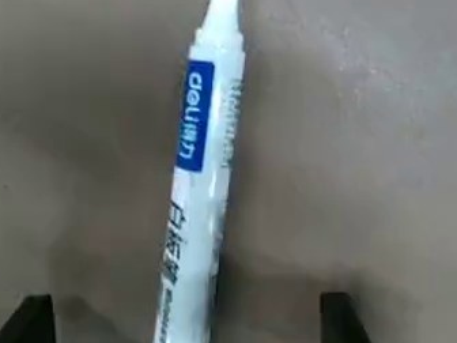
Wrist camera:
To line the gripper up with the marker seen at (199, 198), it needs to move 3mm to the right.
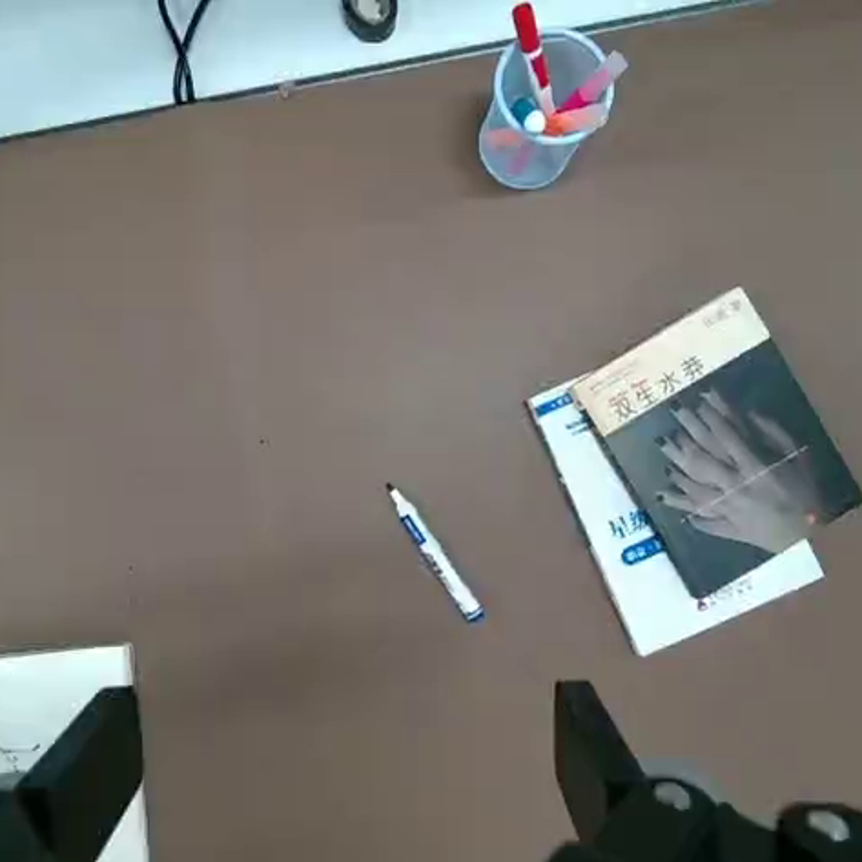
To line the gripper up with the marker seen at (432, 553), it needs to move 41mm to the right.
